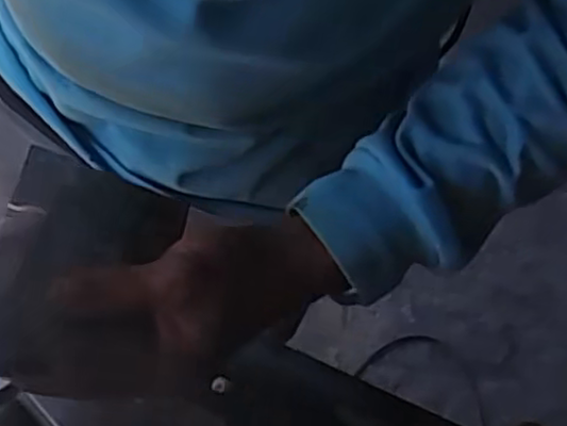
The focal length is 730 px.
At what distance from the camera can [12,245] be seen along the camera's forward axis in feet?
1.176

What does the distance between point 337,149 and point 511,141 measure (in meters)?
0.150

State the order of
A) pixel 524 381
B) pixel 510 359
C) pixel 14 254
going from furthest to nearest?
pixel 524 381, pixel 510 359, pixel 14 254

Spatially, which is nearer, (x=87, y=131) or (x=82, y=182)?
(x=82, y=182)

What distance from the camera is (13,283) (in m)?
0.350

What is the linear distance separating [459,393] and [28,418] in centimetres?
95.6

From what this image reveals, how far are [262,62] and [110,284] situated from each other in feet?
0.430

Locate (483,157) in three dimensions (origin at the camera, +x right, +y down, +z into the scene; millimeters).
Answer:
(99, -28, 369)

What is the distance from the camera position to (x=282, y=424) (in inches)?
17.90

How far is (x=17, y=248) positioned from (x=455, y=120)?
0.758ft

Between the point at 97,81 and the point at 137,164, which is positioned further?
the point at 137,164

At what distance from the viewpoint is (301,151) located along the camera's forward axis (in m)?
0.497

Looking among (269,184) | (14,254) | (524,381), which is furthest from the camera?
(524,381)

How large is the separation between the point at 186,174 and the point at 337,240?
177 millimetres

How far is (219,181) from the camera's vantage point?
50.9cm

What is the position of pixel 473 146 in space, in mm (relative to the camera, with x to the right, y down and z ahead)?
(95, -33, 371)

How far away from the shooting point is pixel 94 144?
52.9 cm

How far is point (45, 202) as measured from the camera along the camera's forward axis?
373mm

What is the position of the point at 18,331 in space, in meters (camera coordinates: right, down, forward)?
(-0.125, 0.056, 0.340)

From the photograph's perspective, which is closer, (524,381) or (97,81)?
(97,81)

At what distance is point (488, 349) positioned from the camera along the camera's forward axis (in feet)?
4.216

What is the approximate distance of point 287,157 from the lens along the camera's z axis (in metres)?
0.499

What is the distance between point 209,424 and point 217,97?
200mm
